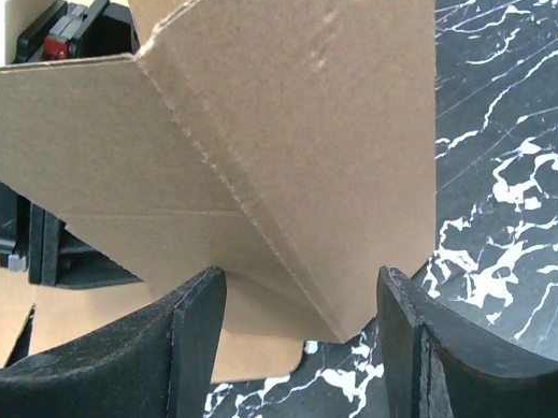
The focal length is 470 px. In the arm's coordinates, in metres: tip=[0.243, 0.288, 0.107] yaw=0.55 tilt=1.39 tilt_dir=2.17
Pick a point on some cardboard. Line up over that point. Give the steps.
Cardboard: pixel (225, 149)
Going straight down, the gripper lands at: (297, 276)
Gap right in the picture ≈ 0.003 m
Gap up in the picture ≈ 0.002 m
Picture right, in the arm's axes = (cos(yaw), sin(yaw)) = (cos(0.55), sin(0.55)) = (0.853, 0.523)
Picture up, in the arm's axes = (-sin(yaw), cos(yaw)) = (-0.523, 0.853)
Move = gap right × picture right + gap up × picture up = 0.003 × (0.853, 0.523) + 0.002 × (-0.523, 0.853) = (0.002, 0.003) m
Target = tip + move = (0.243, 0.288) + (0.002, 0.003) = (0.245, 0.291) m
Distance to move = √(0.002² + 0.003²) = 0.004 m
Lined up to begin with (within 0.02 m)? 0.004 < 0.02, so yes
